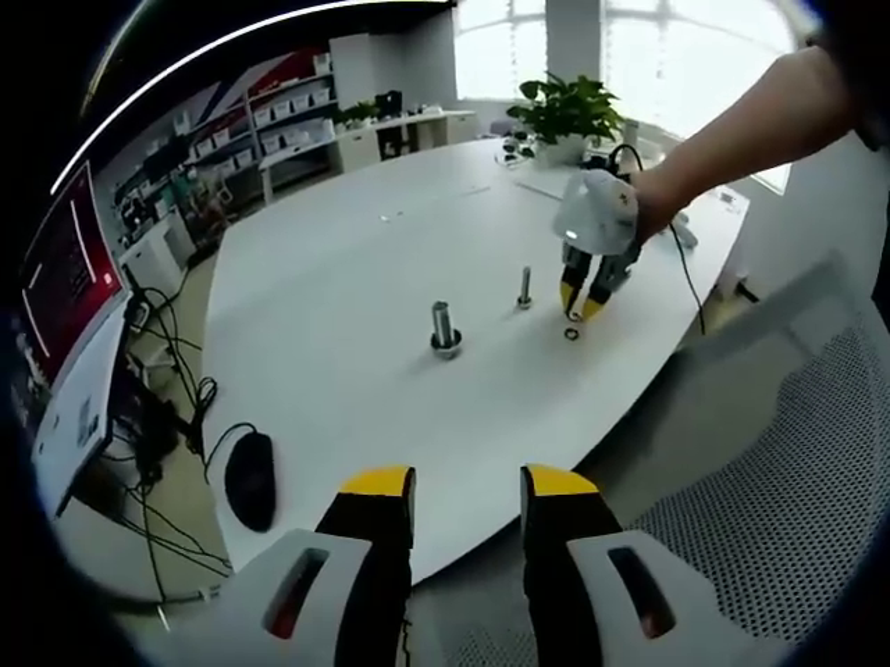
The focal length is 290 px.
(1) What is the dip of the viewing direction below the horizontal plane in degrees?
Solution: about 47 deg
